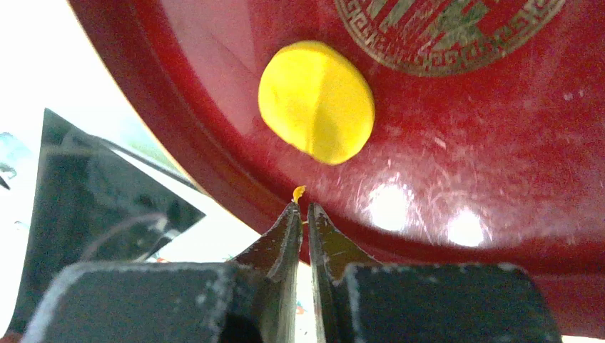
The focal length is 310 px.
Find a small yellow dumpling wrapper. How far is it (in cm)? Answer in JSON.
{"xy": [316, 101], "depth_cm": 12.9}
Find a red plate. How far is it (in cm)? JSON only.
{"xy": [471, 182], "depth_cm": 12.8}
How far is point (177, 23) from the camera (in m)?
0.145
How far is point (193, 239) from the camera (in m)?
0.282
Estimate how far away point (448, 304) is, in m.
0.032
